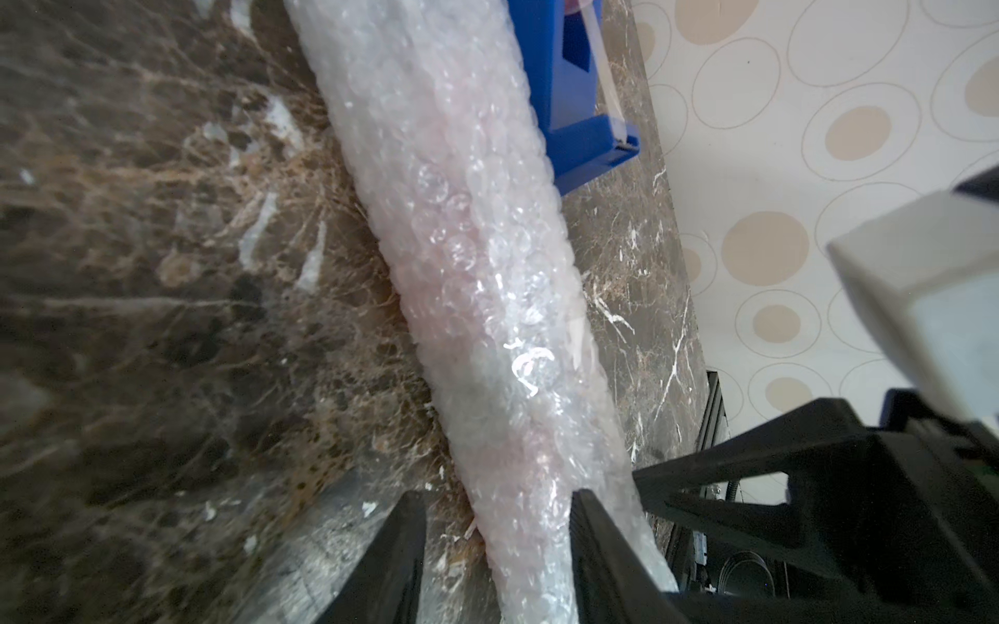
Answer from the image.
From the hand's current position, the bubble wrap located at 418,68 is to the left.
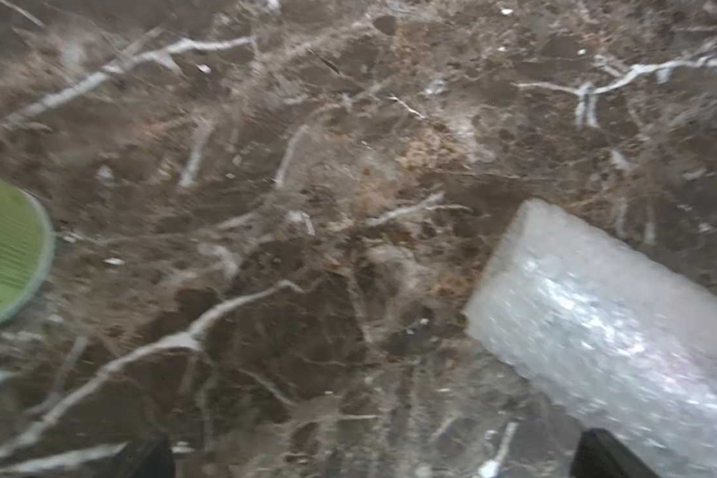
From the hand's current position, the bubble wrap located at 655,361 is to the right.
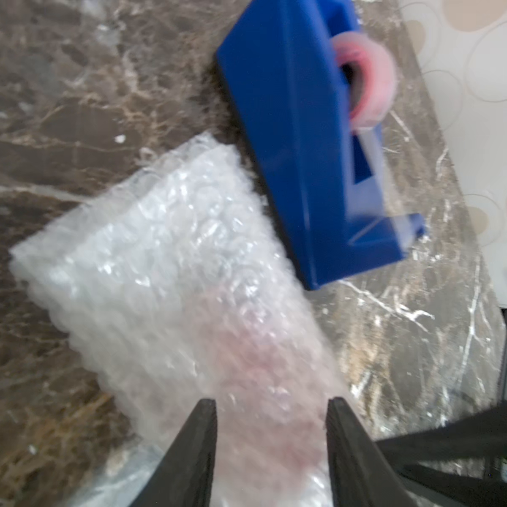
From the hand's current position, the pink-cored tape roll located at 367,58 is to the right.
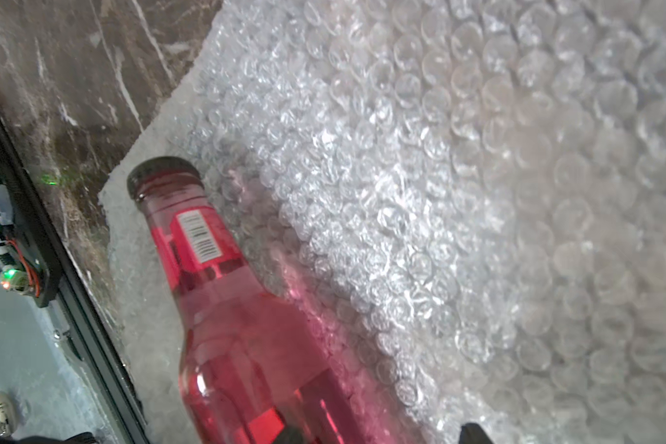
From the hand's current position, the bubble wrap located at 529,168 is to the right.
